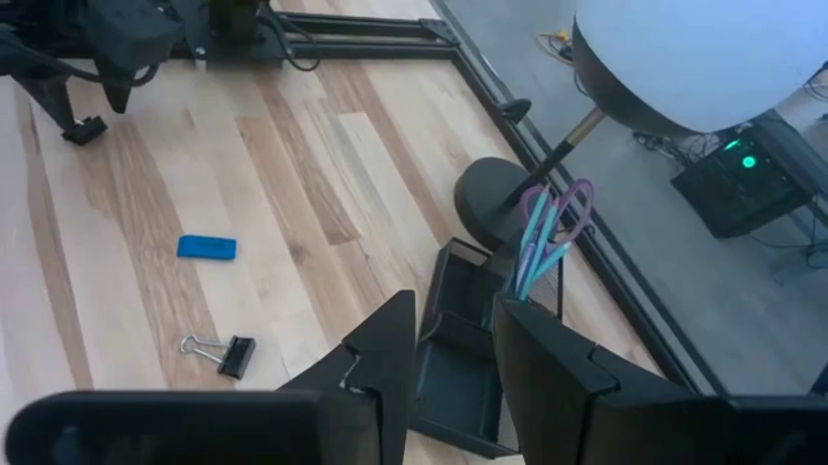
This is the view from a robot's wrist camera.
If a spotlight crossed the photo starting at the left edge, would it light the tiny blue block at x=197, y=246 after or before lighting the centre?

before

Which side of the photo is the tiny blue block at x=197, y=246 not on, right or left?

right

